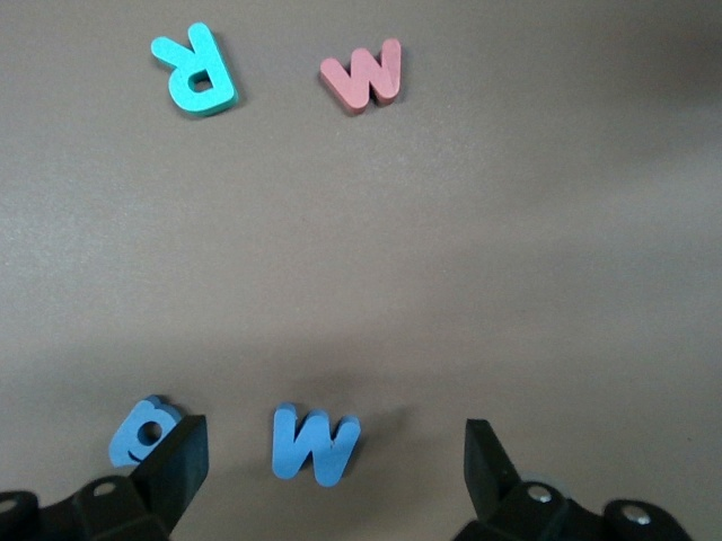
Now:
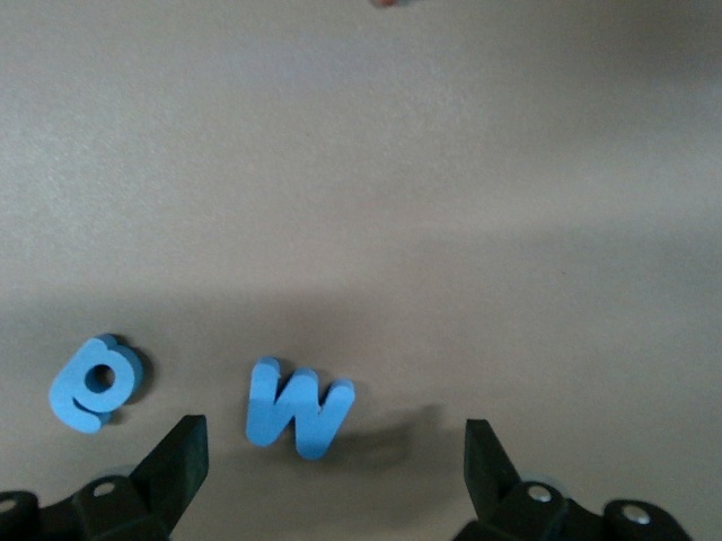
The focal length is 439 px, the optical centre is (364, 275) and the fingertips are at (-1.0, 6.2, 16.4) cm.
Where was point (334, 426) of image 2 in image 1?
[346, 456]
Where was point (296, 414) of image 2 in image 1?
[312, 448]
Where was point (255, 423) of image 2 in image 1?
[279, 459]
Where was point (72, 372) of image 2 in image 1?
[126, 430]
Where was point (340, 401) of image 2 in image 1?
[348, 434]
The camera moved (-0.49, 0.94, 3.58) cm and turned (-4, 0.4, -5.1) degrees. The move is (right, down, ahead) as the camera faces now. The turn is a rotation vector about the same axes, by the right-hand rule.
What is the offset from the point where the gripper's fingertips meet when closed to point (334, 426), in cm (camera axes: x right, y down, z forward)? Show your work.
In image 1: (346, 456)
Lens distortion: small
With the camera's turn undone = (346, 456) rotated by (4, -0.4, 5.1) degrees = (329, 419)
Parallax in y = 419 − 426 = -7 px, too small to triangulate
Depth by eye ≈ 16.1 cm
Right of the camera = (x − centre x) × depth ÷ focal length = (334 − 364) × 16.1 ÷ 439 = -1.1 cm
Down from the camera = (y − centre y) × depth ÷ focal length = (426 − 275) × 16.1 ÷ 439 = 5.5 cm
Offset = (right, down, depth) − fingertips = (-1.1, 5.5, 16.1) − (-1.0, 6.2, 16.4) = (-0.1, -0.7, -0.3) cm
Between the fingers? yes
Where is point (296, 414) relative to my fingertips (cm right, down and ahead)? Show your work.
In image 1: (312, 448)
Lens distortion: small
With the camera's turn undone = (312, 448) rotated by (4, -0.4, 5.1) degrees = (297, 408)
Parallax in y = 408 − 414 = -6 px, too small to triangulate
Depth by eye ≈ 15.9 cm
Right of the camera = (x − centre x) × depth ÷ focal length = (296 − 364) × 15.9 ÷ 439 = -2.5 cm
Down from the camera = (y − centre y) × depth ÷ focal length = (414 − 275) × 15.9 ÷ 439 = 5.0 cm
Offset = (right, down, depth) − fingertips = (-2.5, 5.0, 15.9) − (-1.0, 6.2, 16.4) = (-1.5, -1.2, -0.5) cm
Between the fingers? maybe
